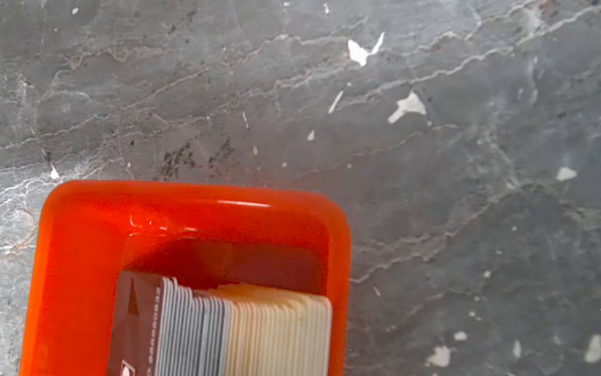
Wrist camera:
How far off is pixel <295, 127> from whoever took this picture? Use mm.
178
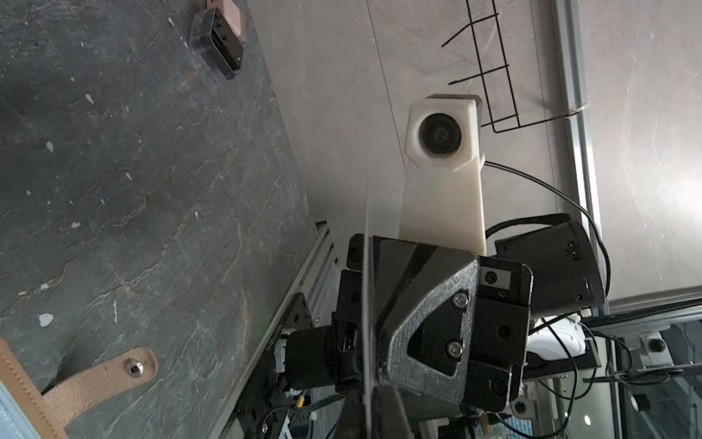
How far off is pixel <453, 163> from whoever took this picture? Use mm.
183
